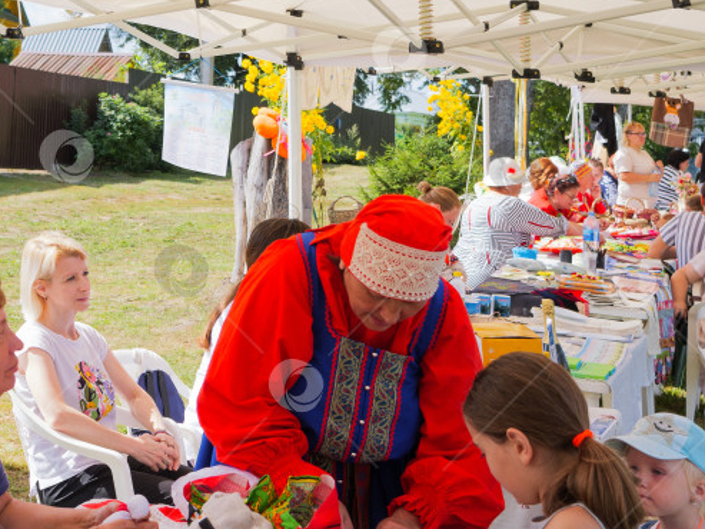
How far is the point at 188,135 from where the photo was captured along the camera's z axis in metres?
6.71

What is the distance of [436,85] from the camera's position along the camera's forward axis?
1459cm

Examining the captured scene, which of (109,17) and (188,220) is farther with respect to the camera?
(188,220)

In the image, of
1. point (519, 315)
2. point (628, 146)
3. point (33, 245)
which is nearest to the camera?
point (33, 245)

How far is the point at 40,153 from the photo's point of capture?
22374mm

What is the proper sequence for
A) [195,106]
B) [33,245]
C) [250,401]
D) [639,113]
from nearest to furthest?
[250,401] < [33,245] < [195,106] < [639,113]

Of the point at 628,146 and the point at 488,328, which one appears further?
the point at 628,146

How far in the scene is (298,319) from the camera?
7.38ft

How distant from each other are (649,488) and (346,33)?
368 centimetres

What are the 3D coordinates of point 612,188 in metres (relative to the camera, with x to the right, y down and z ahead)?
(3.36, -0.99, 12.69)

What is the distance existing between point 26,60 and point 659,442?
40083 mm

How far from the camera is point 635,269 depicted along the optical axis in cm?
757

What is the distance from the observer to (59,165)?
23.2 metres

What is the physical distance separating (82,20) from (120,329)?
15.4 ft

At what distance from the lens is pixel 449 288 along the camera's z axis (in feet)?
8.01

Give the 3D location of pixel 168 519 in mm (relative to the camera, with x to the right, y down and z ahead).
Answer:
(-463, 641, 2471)

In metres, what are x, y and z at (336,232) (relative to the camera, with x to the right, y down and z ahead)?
(-0.04, -0.08, 2.36)

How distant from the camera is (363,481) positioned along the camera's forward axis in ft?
7.96

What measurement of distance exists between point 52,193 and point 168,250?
4750mm

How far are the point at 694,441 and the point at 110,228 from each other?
14436 millimetres

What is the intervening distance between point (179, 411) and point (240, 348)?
2.53 m

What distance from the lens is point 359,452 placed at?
92.4 inches
